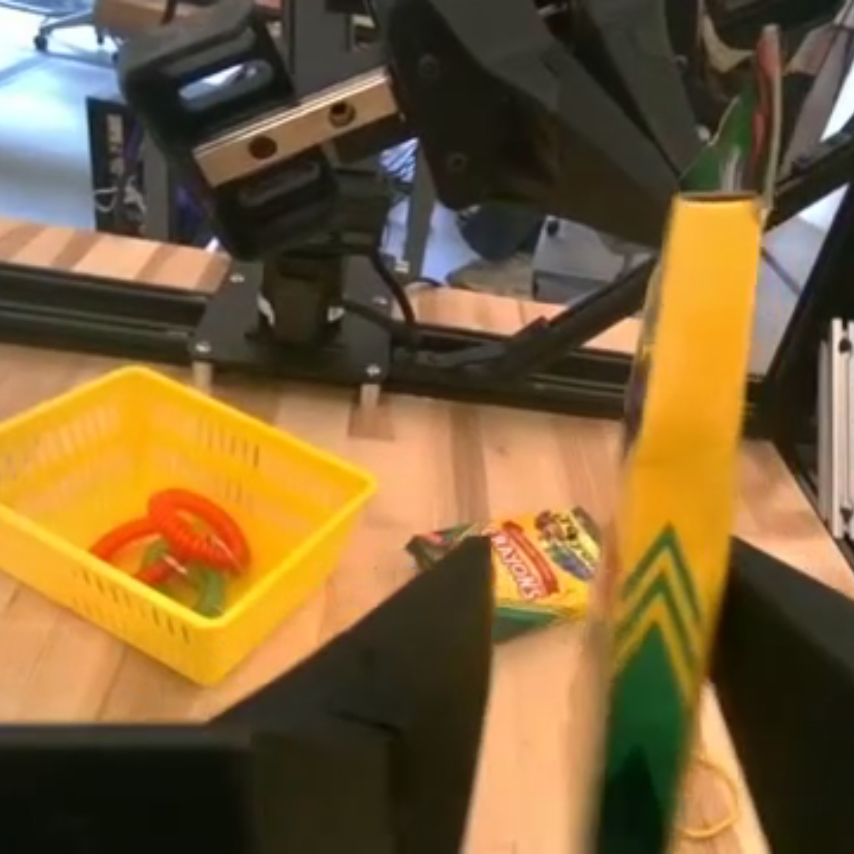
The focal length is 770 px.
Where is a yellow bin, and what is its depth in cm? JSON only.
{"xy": [51, 475], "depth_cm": 36.1}
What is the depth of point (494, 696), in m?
0.346
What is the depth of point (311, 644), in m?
0.348
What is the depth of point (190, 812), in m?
0.035
